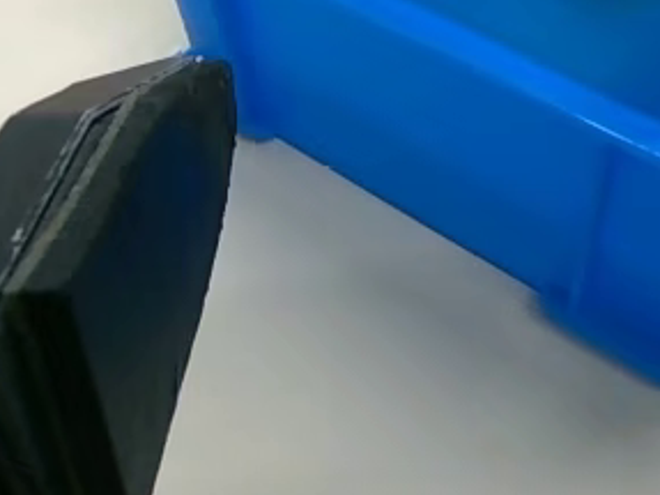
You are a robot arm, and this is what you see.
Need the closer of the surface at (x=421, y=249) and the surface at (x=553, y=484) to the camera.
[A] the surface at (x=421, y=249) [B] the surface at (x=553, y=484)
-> [B] the surface at (x=553, y=484)
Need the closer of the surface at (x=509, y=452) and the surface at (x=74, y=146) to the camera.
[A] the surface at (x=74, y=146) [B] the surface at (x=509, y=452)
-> [A] the surface at (x=74, y=146)
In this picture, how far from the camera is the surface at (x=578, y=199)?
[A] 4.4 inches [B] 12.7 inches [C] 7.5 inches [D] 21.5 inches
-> [C] 7.5 inches
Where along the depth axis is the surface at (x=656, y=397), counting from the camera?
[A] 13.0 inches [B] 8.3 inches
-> [B] 8.3 inches
